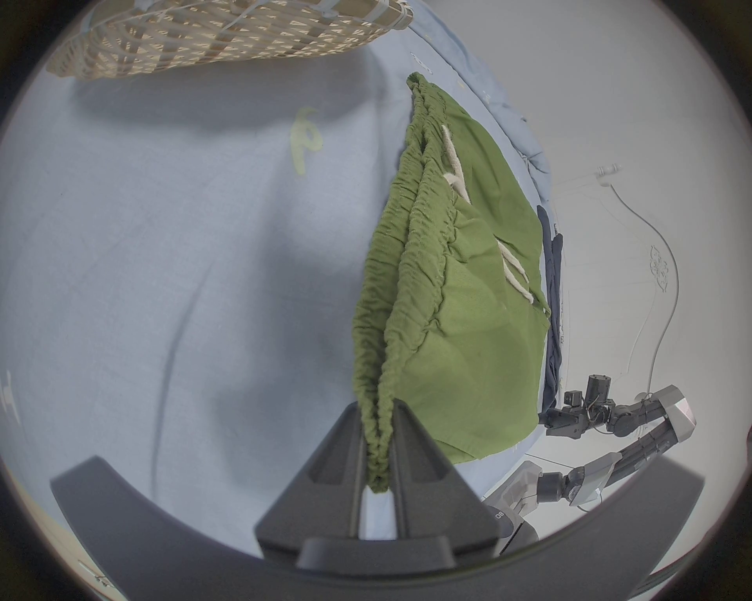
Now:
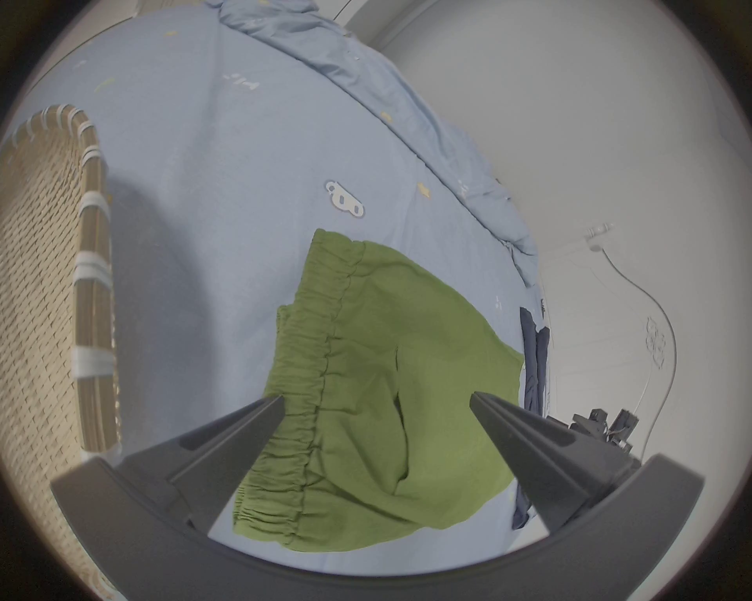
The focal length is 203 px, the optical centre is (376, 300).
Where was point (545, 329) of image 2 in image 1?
[559, 236]
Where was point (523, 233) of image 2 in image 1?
[537, 149]
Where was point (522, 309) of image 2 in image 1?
[538, 206]
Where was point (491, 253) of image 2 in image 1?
[511, 150]
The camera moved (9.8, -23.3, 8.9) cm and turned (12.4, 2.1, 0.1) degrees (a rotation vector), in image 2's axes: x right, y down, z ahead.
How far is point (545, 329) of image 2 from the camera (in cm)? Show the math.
Same point in image 1: (559, 236)
Lens distortion: too large to triangulate
Depth by eye ≈ 61.9 cm
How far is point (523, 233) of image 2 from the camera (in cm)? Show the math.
Same point in image 1: (537, 149)
Lens distortion: too large to triangulate
Depth by eye ≈ 61.8 cm
